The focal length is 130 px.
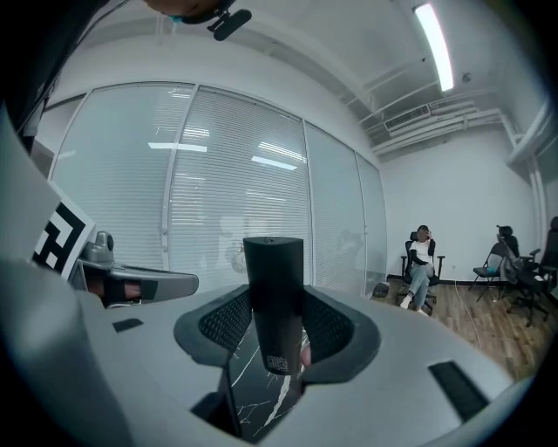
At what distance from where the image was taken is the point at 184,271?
645 mm

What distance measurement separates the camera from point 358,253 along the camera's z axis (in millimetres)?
1550

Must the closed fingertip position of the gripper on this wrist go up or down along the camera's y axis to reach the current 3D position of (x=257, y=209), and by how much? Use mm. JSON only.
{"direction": "up", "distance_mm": 136}

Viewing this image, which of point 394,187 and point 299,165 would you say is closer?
point 299,165

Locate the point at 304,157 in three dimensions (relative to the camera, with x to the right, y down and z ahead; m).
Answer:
(0.246, -0.629, 1.206)

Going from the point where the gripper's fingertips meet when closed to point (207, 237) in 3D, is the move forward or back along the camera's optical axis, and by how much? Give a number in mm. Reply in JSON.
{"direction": "forward", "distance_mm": 631}

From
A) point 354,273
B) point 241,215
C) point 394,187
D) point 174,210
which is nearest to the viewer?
point 174,210

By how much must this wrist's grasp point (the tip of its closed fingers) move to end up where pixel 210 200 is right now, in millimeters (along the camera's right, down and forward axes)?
(-426, -187, 659)

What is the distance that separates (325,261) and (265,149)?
1144mm

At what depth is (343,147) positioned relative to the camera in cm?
164.2

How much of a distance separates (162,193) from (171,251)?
340 millimetres

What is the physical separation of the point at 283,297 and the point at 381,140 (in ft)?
11.702

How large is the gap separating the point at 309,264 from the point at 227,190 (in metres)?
0.897

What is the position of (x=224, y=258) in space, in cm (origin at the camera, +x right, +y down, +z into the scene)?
(-34.8, 23.4, 78.0)

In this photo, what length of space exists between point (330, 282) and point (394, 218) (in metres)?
2.136

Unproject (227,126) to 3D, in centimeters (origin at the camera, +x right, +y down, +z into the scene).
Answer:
(-40.2, -73.2, 84.1)

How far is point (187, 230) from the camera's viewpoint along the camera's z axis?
683mm

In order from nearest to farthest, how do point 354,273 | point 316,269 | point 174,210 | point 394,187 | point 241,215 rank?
point 174,210 < point 241,215 < point 316,269 < point 354,273 < point 394,187

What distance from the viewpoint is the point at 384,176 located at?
2.332 m

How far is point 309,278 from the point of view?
1106 millimetres

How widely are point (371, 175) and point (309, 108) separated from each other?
1.621m

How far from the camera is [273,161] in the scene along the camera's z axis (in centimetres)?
102.3

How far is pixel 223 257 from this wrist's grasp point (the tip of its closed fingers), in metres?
0.773

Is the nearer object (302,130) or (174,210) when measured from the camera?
(174,210)

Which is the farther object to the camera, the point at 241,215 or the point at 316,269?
the point at 316,269

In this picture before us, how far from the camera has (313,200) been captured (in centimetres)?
119.1

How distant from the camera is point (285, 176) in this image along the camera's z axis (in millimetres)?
1068
